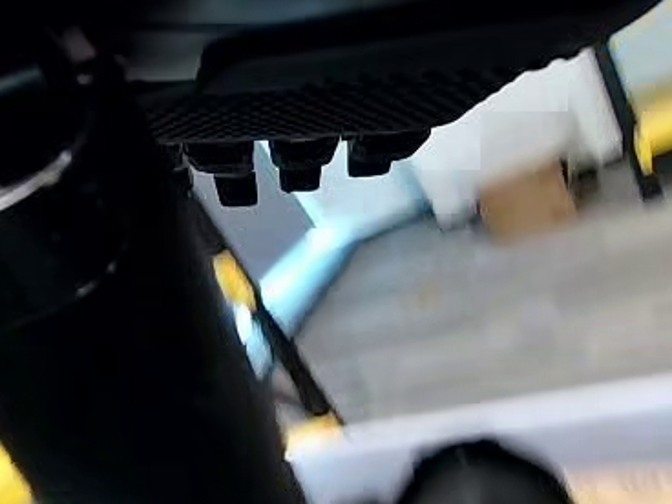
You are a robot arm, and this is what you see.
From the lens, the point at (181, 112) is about 6.9 centimeters away.
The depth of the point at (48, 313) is 5.1 centimeters.
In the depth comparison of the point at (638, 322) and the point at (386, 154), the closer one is the point at (386, 154).
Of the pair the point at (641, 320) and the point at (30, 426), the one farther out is the point at (641, 320).
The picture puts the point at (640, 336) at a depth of 120.5 centimeters.
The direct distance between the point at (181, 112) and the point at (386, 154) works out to 6.3 centimeters.
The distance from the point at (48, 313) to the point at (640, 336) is 132.6 centimeters.
